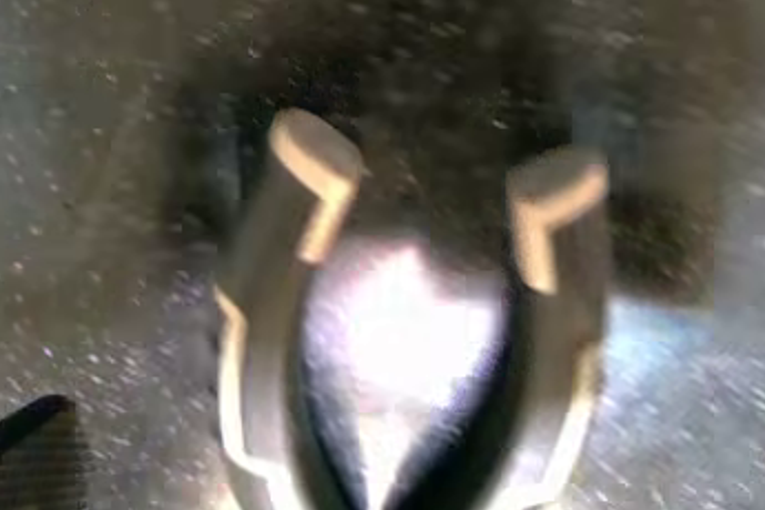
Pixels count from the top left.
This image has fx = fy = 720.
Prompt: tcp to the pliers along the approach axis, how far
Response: 0.8 centimeters

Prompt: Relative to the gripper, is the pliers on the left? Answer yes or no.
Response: no

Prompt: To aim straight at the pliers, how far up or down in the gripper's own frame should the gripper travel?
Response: down 1.4 centimeters

